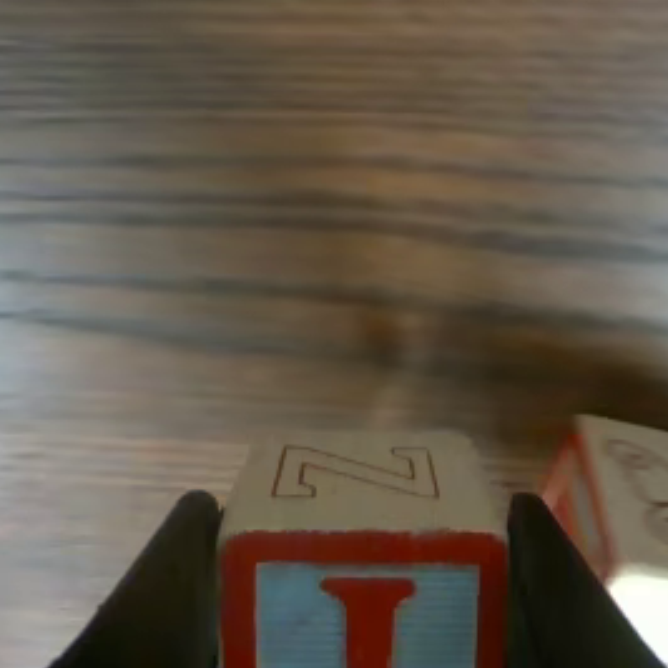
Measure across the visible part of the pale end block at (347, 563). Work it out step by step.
True size ~ 2.8 cm
Edges: (222, 563), (503, 563)
Apparent size = 503 - 222 = 281 px
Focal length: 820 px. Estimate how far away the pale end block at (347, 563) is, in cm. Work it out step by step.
Depth = focal length * true size / apparent size = 820 * 2.8 / 281 = 8.2 cm
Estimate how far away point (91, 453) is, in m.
0.143
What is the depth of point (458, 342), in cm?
12.7
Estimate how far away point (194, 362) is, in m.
0.133
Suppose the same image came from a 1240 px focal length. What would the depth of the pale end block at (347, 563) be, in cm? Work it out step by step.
Depth = focal length * true size / apparent size = 1240 * 2.8 / 281 = 12.4 cm
